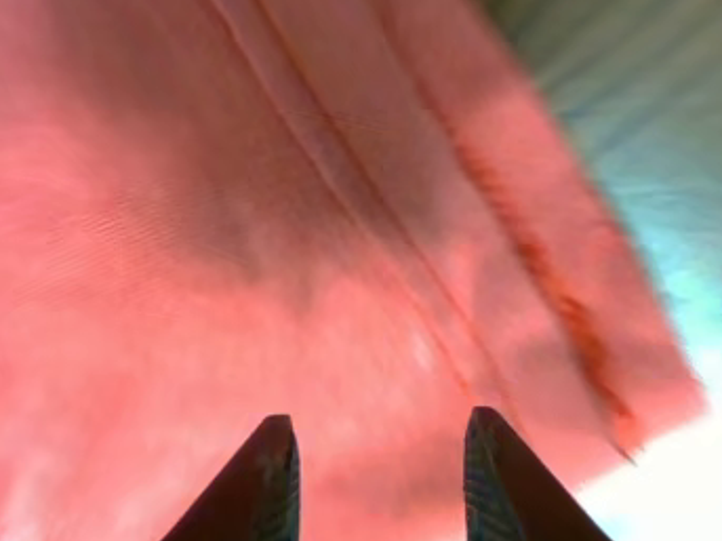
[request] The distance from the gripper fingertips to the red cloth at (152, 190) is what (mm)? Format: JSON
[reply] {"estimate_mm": 53}
